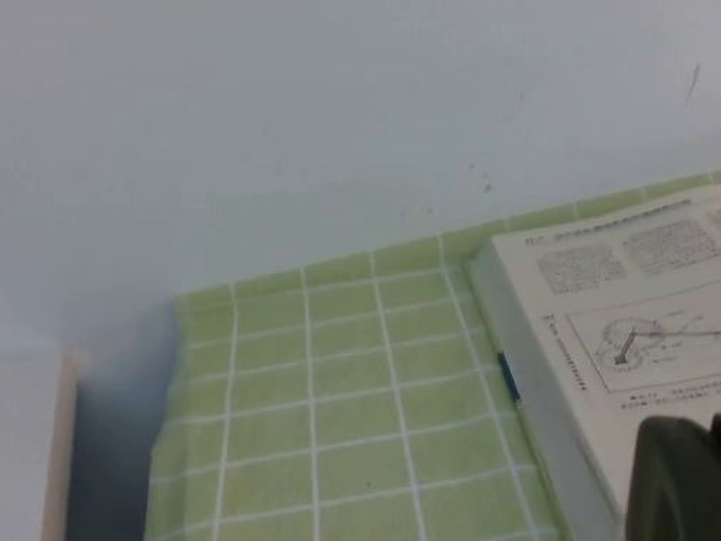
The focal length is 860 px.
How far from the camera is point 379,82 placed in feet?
1.789

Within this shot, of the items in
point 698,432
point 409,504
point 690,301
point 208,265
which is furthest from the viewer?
point 208,265

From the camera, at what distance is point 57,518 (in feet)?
1.586

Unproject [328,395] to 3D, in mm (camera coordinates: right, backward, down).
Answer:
(-19, -505, 73)

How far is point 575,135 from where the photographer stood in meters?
0.590

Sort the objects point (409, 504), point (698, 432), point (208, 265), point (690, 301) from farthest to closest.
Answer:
point (208, 265) → point (690, 301) → point (409, 504) → point (698, 432)

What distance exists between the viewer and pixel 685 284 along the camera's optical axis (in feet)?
1.664

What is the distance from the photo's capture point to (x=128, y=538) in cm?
71.2

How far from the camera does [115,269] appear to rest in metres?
0.581

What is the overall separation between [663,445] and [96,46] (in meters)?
0.465

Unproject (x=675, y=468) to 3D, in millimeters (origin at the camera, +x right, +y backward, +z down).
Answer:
(34, -95, 22)

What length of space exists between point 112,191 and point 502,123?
0.258 meters

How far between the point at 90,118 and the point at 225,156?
84mm

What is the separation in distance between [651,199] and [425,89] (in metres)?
0.188

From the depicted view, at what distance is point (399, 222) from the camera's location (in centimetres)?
60.4

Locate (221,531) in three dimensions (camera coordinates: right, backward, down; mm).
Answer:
(-68, -422, 127)

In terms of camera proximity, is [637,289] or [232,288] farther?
[232,288]

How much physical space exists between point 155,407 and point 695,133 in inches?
17.19

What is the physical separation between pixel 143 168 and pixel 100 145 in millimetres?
29

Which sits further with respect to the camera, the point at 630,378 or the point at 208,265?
the point at 208,265

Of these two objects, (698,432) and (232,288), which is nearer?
(698,432)

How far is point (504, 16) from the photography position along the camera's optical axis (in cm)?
53.6

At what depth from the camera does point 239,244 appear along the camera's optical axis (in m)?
0.590
